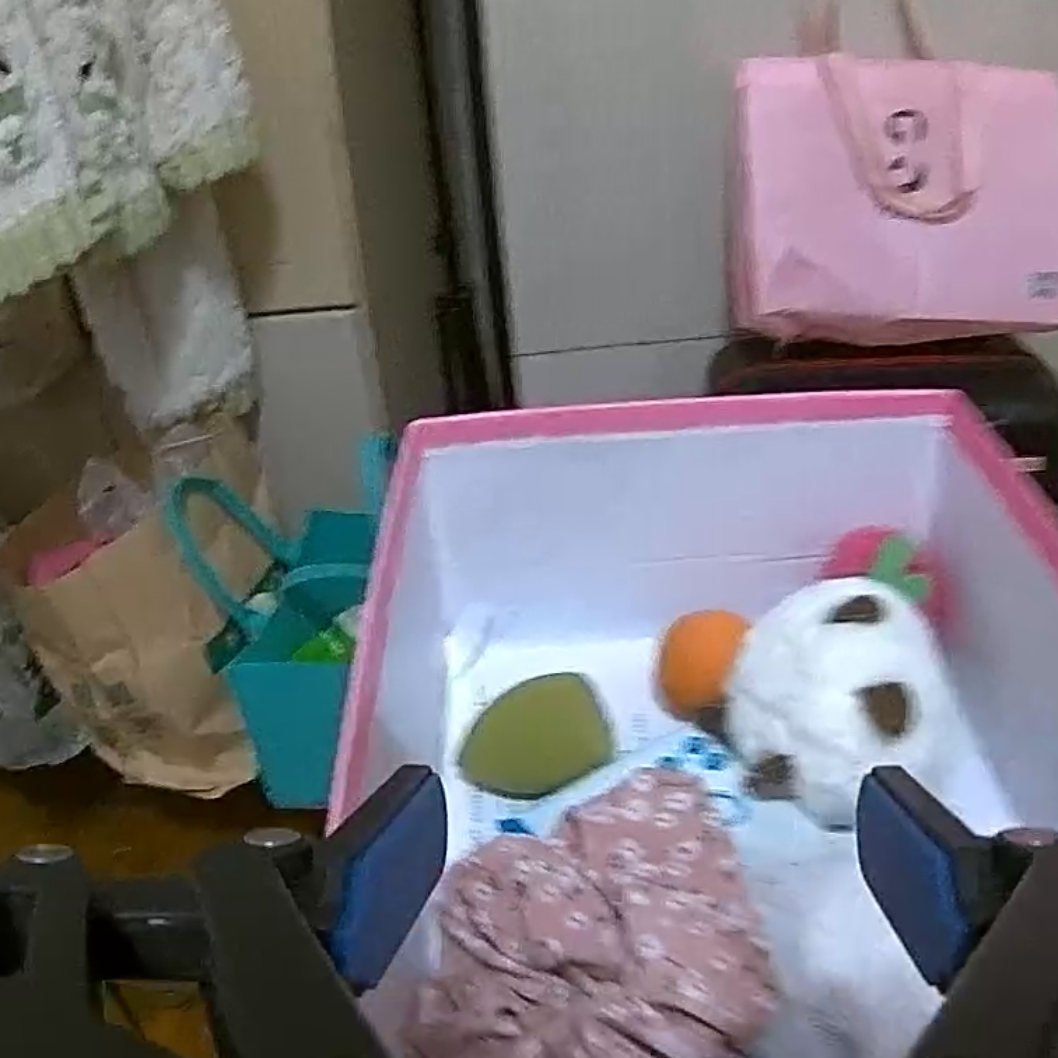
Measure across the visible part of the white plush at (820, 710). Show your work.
Real size ≈ 7.3 cm
Edge pixels: (745, 762), (933, 635)
Size in the image = √((933 − 745)² + (762 − 635)²) = 227 px
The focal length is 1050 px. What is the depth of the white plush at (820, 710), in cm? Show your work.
Depth = focal length × real size / size in the image = 1050 × 7.3 / 227 = 33.8 cm
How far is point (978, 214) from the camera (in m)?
0.909
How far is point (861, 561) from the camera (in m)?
0.392
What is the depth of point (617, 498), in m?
0.394
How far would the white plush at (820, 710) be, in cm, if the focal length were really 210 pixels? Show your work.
Depth = focal length × real size / size in the image = 210 × 7.3 / 227 = 6.8 cm
